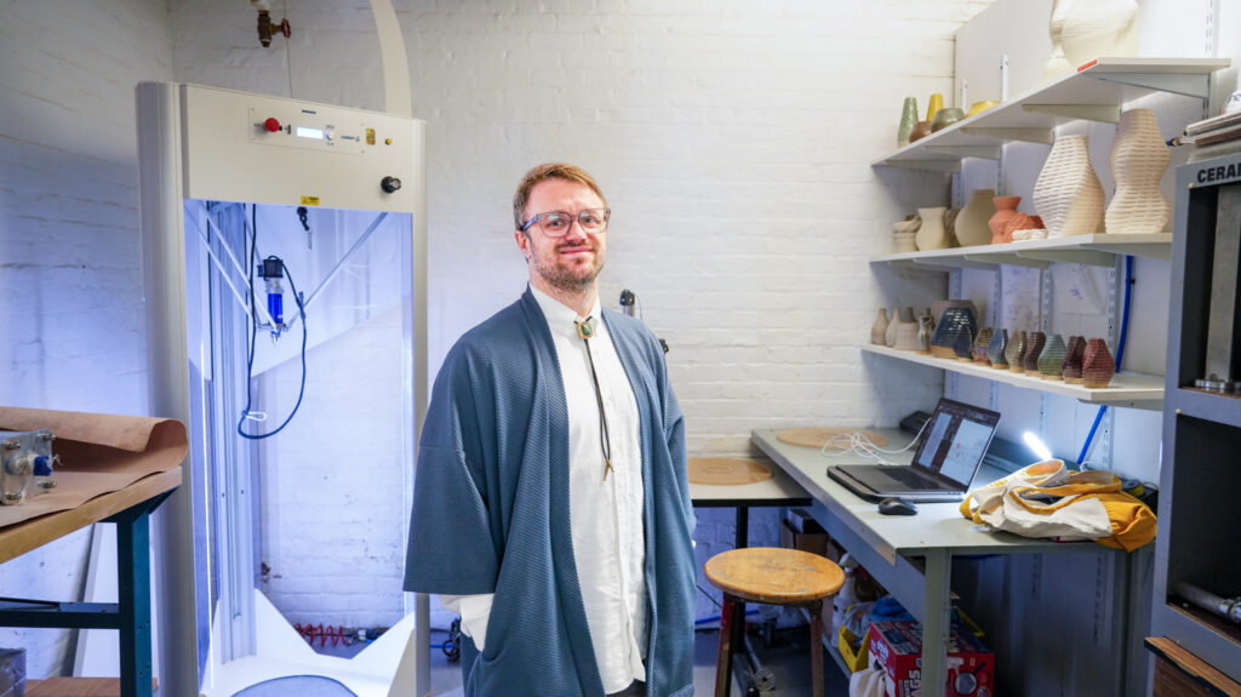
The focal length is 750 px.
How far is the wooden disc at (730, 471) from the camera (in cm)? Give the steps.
Edges: (687, 471), (772, 471)
True span ≈ 32.5 cm
Apparent span = 772 - 687 = 85 px
Depth = focal length * true span / apparent span = 750 * 32.5 / 85 = 286.8 cm
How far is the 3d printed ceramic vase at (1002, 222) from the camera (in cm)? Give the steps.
Edges: (1007, 195), (997, 243)
True span ≈ 14.9 cm
Apparent span = sqrt((1007 - 997)^2 + (243 - 195)^2) = 49 px
Depth = focal length * true span / apparent span = 750 * 14.9 / 49 = 228.1 cm
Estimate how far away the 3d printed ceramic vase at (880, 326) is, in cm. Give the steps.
Edges: (882, 307), (879, 345)
True span ≈ 15.6 cm
Apparent span = sqrt((882 - 879)^2 + (345 - 307)^2) = 38 px
Depth = focal length * true span / apparent span = 750 * 15.6 / 38 = 307.9 cm
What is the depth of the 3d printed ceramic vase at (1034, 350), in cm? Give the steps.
Edges: (1039, 331), (1027, 374)
True span ≈ 12.2 cm
Apparent span = sqrt((1039 - 1027)^2 + (374 - 331)^2) = 45 px
Depth = focal length * true span / apparent span = 750 * 12.2 / 45 = 203.3 cm
